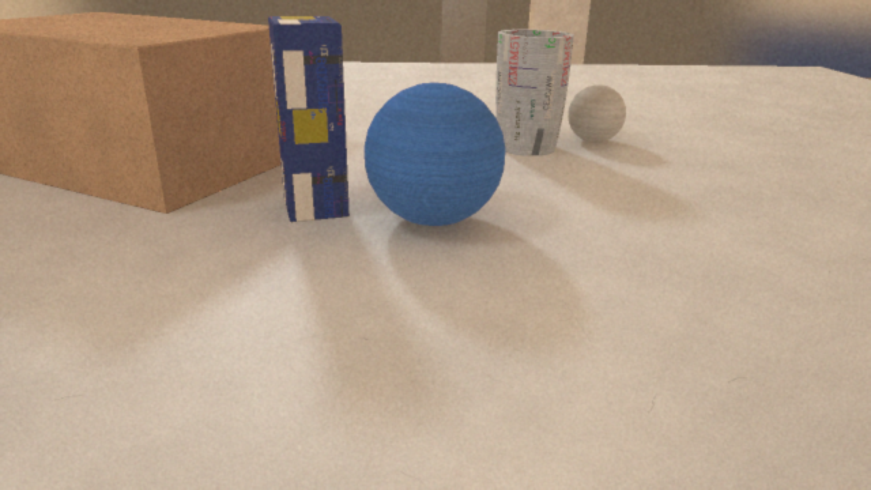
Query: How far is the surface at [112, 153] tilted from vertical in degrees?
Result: ~0°.
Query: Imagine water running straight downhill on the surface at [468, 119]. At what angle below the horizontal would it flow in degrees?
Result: ~48°.
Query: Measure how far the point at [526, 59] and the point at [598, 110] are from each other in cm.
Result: ~6.9cm.
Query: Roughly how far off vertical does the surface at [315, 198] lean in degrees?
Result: ~0°.
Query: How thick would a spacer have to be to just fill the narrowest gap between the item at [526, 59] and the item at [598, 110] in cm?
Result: ~1.2cm.
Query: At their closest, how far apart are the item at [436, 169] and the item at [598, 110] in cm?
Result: ~13.7cm.
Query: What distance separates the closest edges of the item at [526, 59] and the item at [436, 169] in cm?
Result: ~9.0cm.
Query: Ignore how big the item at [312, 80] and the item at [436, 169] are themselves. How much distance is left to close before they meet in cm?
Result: ~0.9cm.
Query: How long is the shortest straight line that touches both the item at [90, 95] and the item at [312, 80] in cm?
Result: ~3.7cm.
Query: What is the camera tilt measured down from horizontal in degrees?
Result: ~25°.
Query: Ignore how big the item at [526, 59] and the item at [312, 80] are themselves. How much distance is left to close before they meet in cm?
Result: ~12.7cm.
